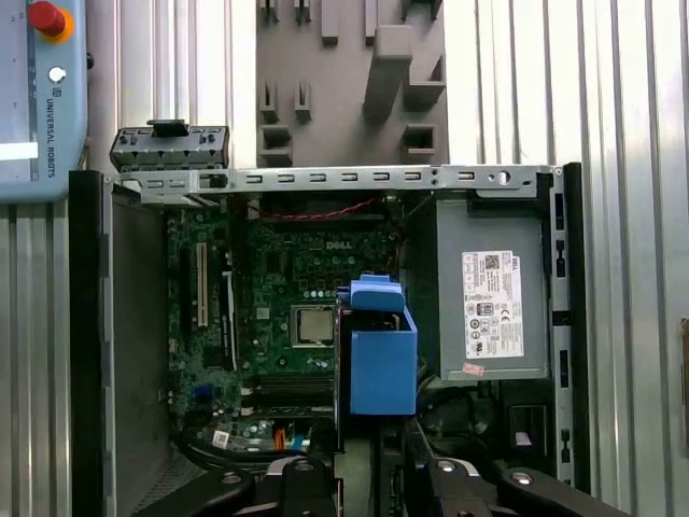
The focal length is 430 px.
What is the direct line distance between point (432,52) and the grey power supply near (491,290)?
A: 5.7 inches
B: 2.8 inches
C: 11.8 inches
C
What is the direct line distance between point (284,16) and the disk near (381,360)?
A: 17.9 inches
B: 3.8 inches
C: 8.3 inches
A
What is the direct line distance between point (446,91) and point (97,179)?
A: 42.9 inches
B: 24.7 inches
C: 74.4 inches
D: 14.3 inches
D
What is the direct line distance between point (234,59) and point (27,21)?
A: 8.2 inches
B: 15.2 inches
A
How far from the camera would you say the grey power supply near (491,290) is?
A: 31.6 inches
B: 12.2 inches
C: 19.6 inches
B
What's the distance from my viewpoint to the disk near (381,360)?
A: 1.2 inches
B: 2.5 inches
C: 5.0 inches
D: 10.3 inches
C
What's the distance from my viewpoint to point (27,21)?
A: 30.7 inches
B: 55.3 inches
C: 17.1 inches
C
